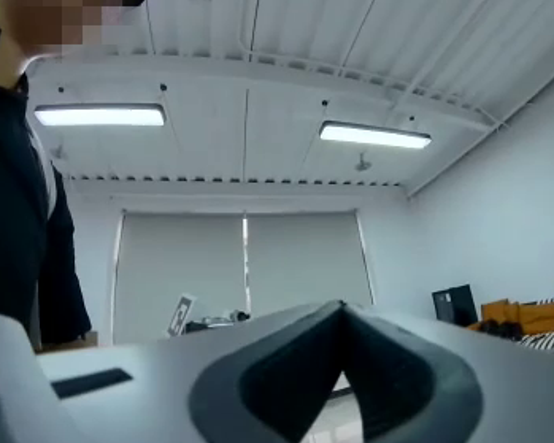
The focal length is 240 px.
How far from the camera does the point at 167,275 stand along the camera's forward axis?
326.6cm

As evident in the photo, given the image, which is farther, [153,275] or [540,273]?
[153,275]

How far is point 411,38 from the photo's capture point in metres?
1.305

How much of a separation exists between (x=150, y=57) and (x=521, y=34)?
122.07 inches

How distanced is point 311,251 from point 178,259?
1.861 metres

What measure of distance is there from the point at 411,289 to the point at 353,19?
3.584 metres

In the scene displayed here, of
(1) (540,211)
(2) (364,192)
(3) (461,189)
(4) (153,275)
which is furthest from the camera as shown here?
(2) (364,192)

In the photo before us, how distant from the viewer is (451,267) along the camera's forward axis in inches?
114.04

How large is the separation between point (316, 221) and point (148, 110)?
2703 millimetres

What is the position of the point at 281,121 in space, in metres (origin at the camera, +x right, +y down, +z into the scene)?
(0.016, -0.996, 2.295)

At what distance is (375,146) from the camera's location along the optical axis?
2.690 m

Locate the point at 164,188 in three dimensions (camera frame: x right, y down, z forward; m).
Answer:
(-1.558, -0.425, 3.294)

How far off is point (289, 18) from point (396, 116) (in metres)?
1.498

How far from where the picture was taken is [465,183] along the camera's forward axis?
254.6 centimetres

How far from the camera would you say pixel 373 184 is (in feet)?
12.171

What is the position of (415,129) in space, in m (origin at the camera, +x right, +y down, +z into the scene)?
(1.574, -1.075, 2.322)

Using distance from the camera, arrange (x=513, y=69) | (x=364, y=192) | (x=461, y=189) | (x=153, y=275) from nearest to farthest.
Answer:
(x=513, y=69) < (x=461, y=189) < (x=153, y=275) < (x=364, y=192)

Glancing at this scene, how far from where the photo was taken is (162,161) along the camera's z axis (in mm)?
2898

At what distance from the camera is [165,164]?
2952mm

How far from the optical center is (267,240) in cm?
353.4

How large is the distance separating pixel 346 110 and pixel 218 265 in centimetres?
256.9

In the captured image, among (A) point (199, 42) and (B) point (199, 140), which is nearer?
(A) point (199, 42)
